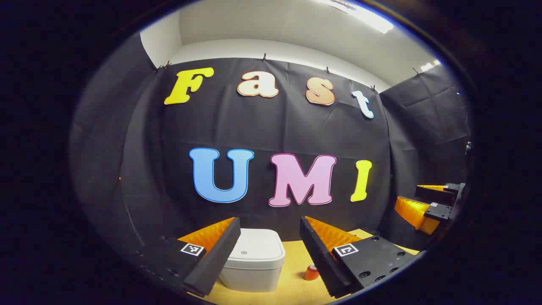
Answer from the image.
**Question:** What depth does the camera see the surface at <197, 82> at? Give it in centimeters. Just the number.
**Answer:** 61.6

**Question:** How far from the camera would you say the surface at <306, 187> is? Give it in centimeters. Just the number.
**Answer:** 67.4

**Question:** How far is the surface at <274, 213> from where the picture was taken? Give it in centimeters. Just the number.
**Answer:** 66.6

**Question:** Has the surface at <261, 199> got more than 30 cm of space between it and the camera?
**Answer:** Yes.

